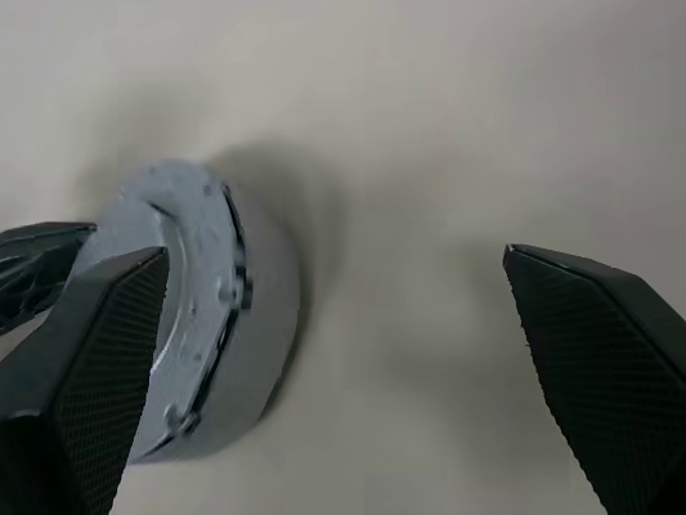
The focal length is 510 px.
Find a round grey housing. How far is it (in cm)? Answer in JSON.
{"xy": [232, 301], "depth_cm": 12.4}
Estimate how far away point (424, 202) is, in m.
0.14
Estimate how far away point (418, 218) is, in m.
0.14
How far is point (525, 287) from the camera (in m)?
0.09
